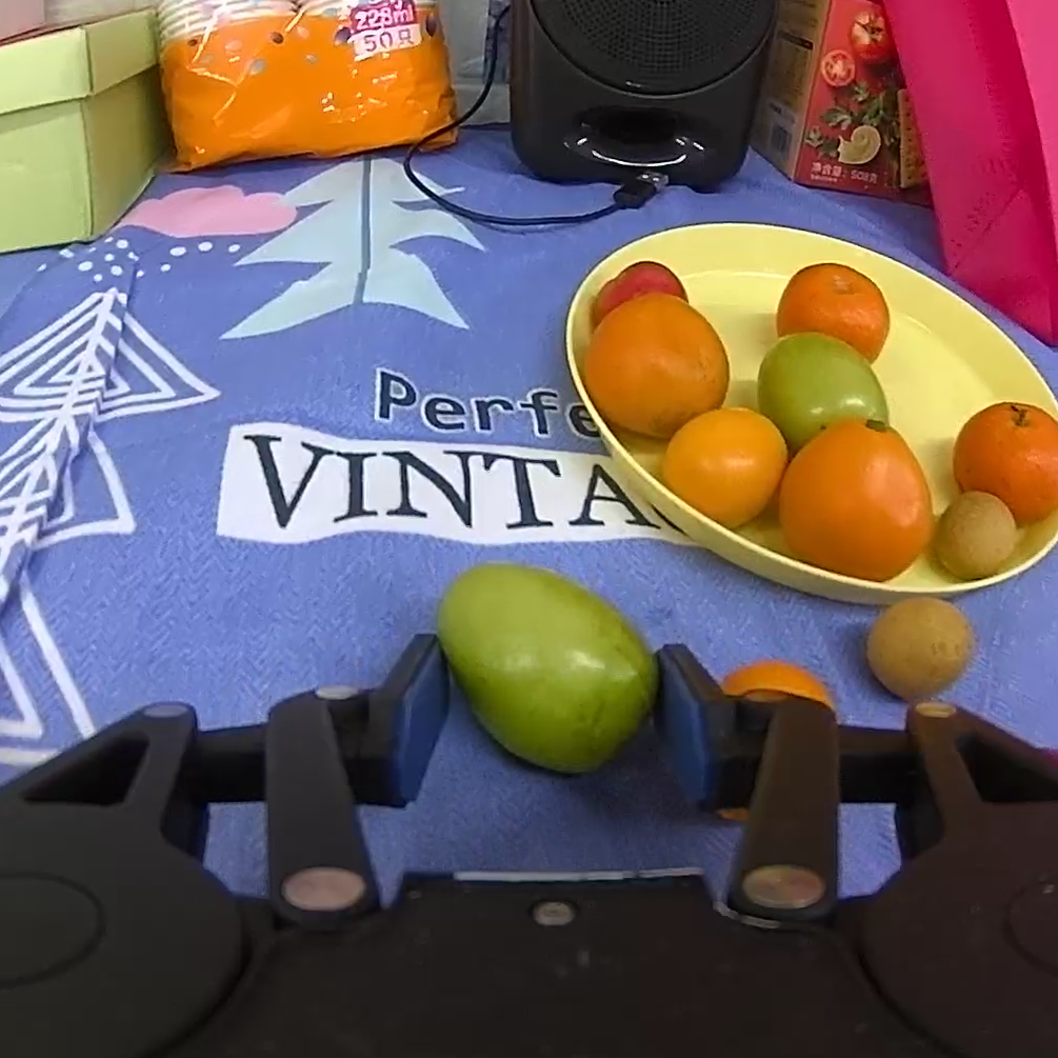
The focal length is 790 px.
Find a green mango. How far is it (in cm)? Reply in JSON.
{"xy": [553, 670], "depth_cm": 13.6}
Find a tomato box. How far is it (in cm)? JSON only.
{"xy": [834, 119], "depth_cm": 37.3}
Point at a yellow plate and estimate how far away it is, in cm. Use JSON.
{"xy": [944, 361], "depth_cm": 29.1}
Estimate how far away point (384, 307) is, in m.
0.266
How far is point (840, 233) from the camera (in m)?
0.347
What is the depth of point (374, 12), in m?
0.324
